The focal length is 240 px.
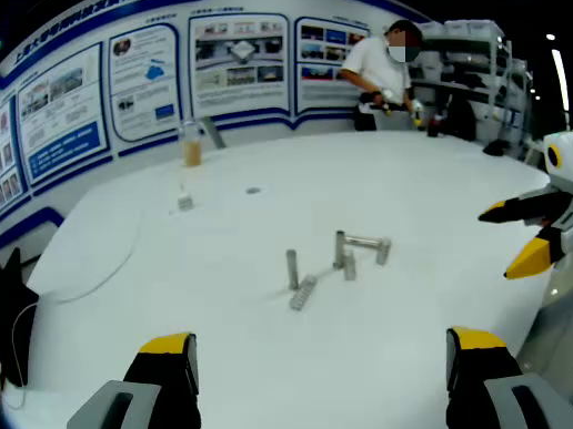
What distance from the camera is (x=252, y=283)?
31.1 centimetres

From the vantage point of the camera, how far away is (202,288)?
30.5 centimetres

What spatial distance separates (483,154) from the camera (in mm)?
975

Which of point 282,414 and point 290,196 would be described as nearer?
point 282,414

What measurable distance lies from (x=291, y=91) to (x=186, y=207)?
207.4cm

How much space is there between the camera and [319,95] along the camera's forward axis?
2.284 m

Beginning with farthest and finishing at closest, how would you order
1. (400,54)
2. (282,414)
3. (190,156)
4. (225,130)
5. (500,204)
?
(225,130) > (400,54) > (190,156) > (500,204) > (282,414)

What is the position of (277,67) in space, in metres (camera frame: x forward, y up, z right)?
(1.974, 1.434, -0.134)

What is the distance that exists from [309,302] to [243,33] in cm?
231.9

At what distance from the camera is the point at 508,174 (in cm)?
68.3

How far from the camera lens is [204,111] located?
1.935 meters

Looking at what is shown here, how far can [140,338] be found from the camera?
0.227 metres

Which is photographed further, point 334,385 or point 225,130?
point 225,130

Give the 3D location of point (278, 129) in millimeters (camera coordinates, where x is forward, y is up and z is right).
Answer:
(2308, 874, -101)

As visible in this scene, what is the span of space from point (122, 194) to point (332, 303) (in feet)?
2.558

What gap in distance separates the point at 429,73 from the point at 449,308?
278.6cm

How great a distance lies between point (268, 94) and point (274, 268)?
7.084 feet

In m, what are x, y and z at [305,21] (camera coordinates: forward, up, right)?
(1.800, 1.972, 0.117)

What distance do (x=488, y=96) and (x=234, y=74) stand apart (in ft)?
7.847

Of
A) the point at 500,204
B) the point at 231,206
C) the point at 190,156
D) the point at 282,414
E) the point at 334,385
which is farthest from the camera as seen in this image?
the point at 190,156

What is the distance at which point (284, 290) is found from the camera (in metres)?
0.293

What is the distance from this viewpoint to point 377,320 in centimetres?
23.6

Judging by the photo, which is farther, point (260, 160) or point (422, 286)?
point (260, 160)
